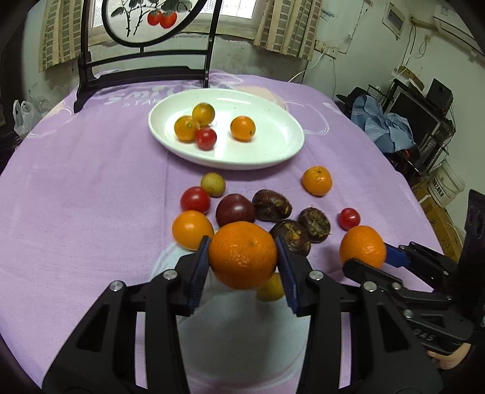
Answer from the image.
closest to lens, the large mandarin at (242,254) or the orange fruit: large mandarin
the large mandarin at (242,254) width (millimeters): 41
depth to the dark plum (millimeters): 167
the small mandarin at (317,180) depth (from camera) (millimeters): 232
